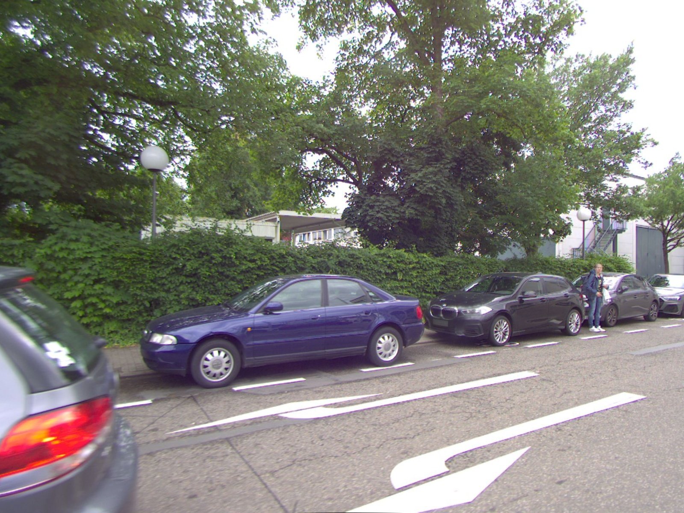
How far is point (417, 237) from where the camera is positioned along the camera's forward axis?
1507 cm

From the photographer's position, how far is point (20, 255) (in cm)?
735

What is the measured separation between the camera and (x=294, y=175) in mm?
17301

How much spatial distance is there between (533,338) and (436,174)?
4953mm

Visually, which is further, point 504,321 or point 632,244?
point 632,244

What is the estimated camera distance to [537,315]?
9154 millimetres

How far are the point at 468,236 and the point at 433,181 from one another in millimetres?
7902

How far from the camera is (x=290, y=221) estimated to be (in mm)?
34994

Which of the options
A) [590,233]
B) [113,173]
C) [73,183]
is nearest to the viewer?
[73,183]

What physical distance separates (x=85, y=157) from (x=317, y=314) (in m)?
8.48

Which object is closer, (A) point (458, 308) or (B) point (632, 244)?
(A) point (458, 308)

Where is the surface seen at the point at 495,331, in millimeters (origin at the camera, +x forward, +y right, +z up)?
(8496, 3128, -1472)

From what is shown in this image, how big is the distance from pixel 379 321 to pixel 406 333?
630 millimetres

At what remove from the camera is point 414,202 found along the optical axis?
11861 millimetres

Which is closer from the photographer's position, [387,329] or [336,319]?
[336,319]

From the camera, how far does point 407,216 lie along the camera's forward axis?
14.2m

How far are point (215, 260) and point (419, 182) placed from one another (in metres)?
5.84

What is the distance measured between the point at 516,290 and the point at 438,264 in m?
3.34

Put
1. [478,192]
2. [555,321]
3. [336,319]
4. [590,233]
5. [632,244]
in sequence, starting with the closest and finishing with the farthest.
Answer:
1. [336,319]
2. [555,321]
3. [478,192]
4. [590,233]
5. [632,244]

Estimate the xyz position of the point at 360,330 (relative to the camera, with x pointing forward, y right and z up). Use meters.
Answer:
(6.42, 0.29, -1.08)

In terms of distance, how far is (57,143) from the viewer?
26.8ft

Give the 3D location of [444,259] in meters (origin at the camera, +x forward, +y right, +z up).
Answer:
(12.47, 3.06, -0.08)

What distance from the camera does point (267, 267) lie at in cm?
966
